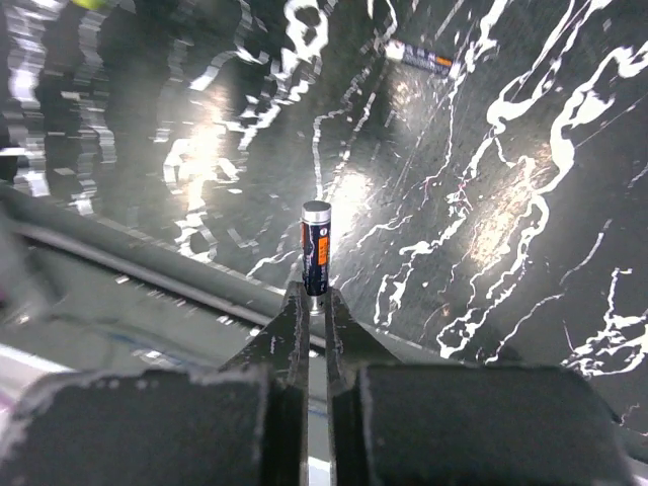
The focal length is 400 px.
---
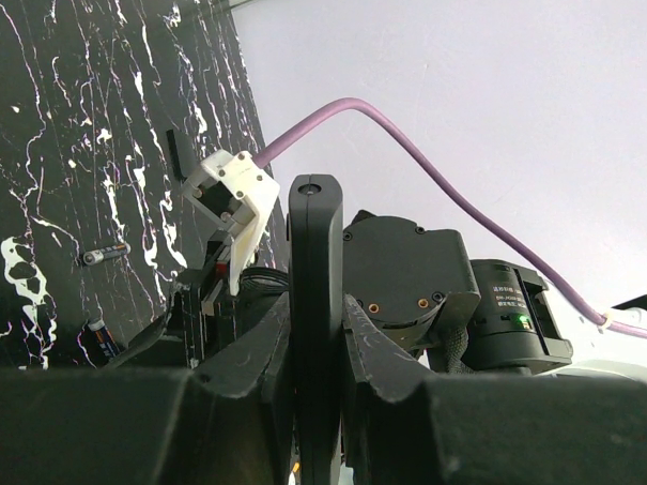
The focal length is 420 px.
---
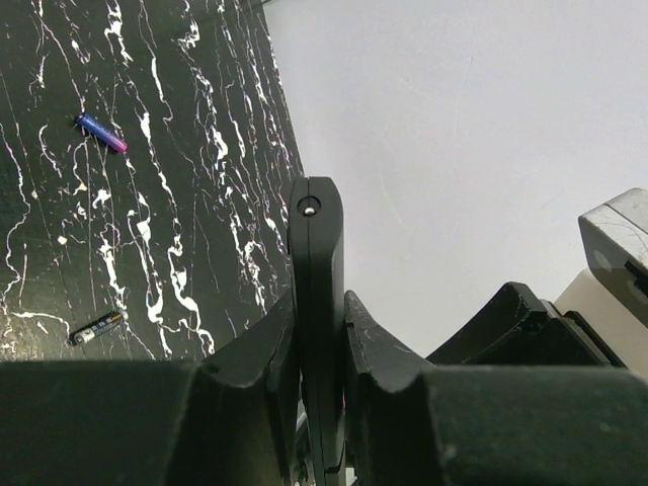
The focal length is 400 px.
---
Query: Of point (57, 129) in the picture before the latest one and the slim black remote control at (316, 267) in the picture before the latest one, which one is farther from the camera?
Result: Point (57, 129) in the picture before the latest one
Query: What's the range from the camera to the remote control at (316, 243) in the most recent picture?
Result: Around 8.8 cm
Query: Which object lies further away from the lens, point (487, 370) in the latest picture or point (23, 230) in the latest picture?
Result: Point (23, 230) in the latest picture
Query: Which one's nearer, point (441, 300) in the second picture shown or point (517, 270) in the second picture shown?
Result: Point (441, 300) in the second picture shown
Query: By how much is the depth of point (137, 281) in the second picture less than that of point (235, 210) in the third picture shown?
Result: 16.2 cm
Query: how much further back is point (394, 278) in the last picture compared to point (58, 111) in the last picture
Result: Around 49.8 cm
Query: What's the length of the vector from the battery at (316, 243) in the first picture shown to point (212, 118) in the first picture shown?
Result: Around 16.2 cm
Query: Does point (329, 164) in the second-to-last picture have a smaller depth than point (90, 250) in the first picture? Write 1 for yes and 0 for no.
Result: 0
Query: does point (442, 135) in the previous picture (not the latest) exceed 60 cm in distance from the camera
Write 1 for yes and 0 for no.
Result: 1
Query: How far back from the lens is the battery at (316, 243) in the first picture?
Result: Around 13.2 cm
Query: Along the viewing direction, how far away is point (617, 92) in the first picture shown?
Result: Around 22.6 cm
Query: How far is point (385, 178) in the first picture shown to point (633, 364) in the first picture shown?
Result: Around 24.7 cm
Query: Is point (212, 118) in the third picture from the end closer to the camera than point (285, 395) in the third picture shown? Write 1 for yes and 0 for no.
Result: 0
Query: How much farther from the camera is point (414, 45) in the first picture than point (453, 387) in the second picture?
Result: 19.1 cm
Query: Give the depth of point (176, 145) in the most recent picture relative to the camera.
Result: Around 42.9 cm
